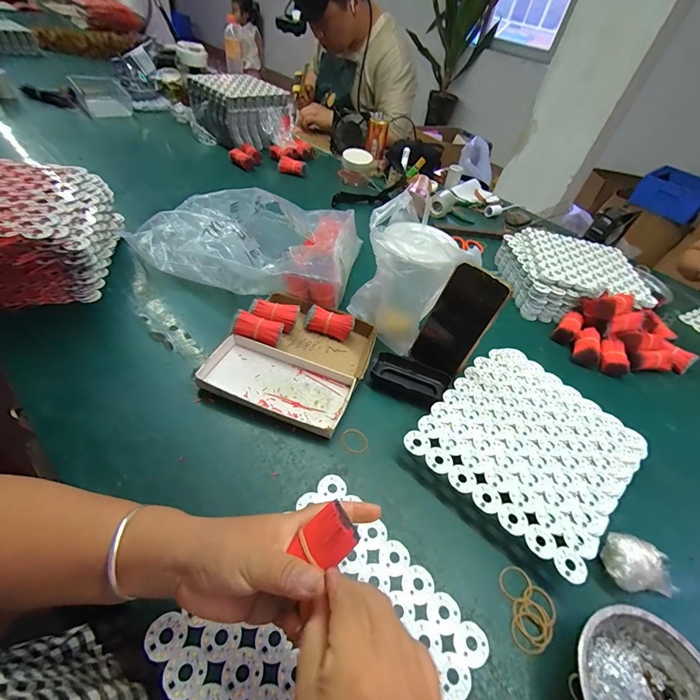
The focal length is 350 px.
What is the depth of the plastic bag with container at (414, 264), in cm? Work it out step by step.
Edge pixels: (476, 249), (391, 351)
Physical span ~ 19.9 cm
Span in pixels = sqrt((476 - 391)**2 + (351 - 249)**2) = 133 px
Depth = focal length * physical span / span in pixels = 350 * 19.9 / 133 = 52.4 cm
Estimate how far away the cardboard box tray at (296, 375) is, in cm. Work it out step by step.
Edge pixels: (223, 340), (354, 391)
Physical span ~ 20.0 cm
Span in pixels = sqrt((354 - 223)**2 + (391 - 340)**2) = 141 px
Depth = focal length * physical span / span in pixels = 350 * 20.0 / 141 = 49.6 cm
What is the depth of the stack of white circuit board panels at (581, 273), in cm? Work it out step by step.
Edge pixels: (494, 259), (656, 305)
Physical span ~ 35.0 cm
Span in pixels = sqrt((656 - 494)**2 + (305 - 259)**2) = 168 px
Depth = focal length * physical span / span in pixels = 350 * 35.0 / 168 = 72.9 cm
